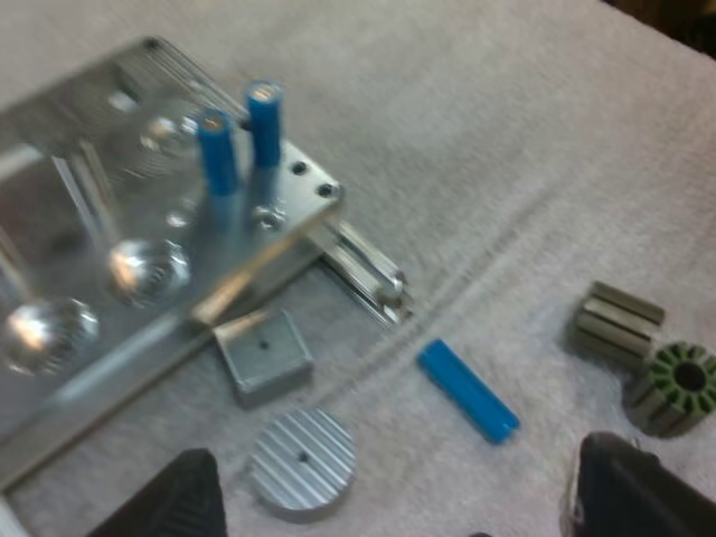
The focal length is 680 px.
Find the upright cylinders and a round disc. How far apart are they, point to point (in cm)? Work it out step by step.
Upright cylinders: at (219, 151), depth ≈ 34.5 cm
Round disc: at (303, 460), depth ≈ 32.4 cm
Gap across the image ≈ 15.7 cm
Depth gap = 34.5 - 32.4 = 2.1 cm
Straight-line distance = √(gap across the image² + depth gap²) = √(15.7² + 2.1²) = 15.8 cm
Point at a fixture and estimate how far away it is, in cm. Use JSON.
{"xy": [112, 257], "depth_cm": 34.7}
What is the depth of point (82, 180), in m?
0.341
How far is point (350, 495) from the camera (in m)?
0.345
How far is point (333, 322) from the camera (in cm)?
39.7
